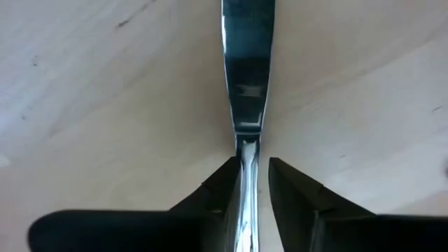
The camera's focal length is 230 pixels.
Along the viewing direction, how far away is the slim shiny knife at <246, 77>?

~8.9 cm

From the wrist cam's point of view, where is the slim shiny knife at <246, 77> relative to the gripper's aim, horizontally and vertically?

left: 0.2 cm / up: 4.4 cm

